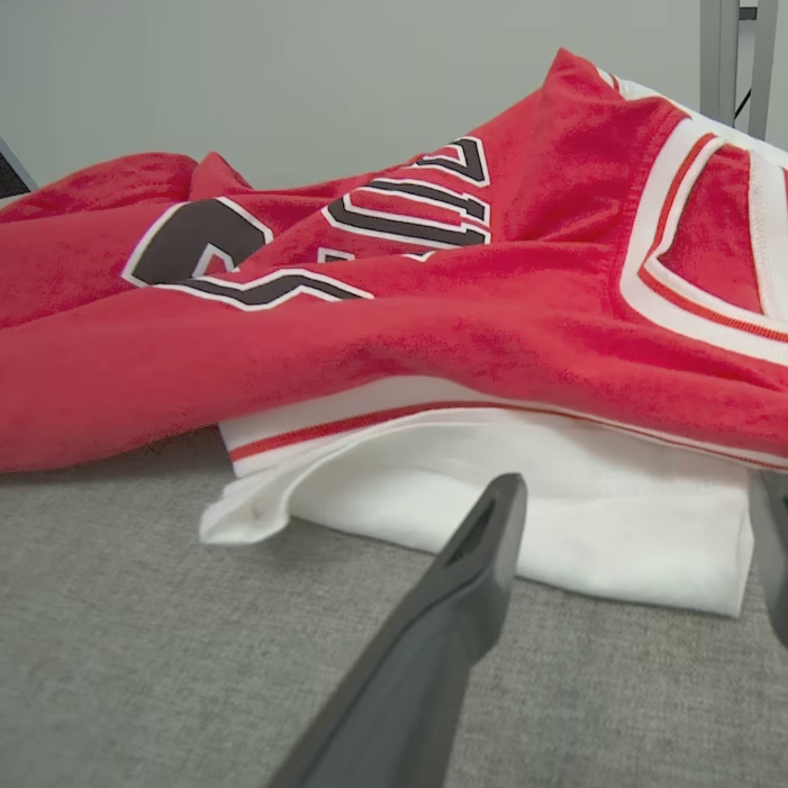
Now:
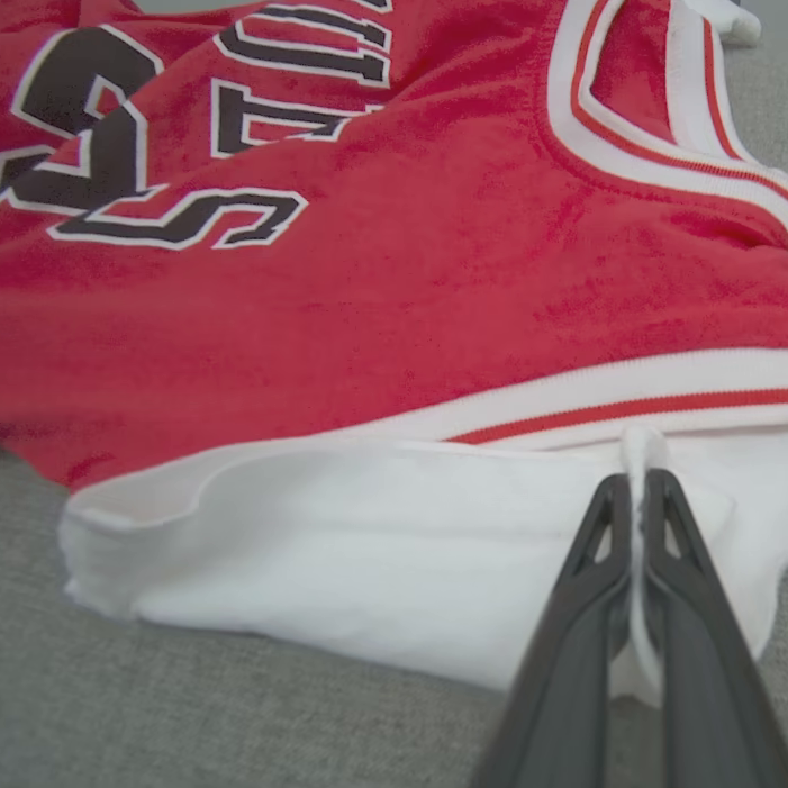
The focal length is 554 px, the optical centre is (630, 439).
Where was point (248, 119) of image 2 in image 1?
[361, 290]
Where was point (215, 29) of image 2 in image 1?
[323, 202]
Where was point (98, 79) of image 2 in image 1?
[208, 247]
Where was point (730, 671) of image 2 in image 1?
on the gripper
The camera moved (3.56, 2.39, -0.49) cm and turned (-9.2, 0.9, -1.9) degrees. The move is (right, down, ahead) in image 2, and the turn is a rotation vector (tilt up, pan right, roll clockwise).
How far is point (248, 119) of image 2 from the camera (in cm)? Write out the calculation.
Same point in image 1: (361, 290)
Lens distortion: too large to triangulate
Depth by eye ≈ 18.1 cm
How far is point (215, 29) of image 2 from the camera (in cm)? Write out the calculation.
Same point in image 1: (323, 202)
Lens distortion: too large to triangulate
Depth by eye ≈ 18.4 cm
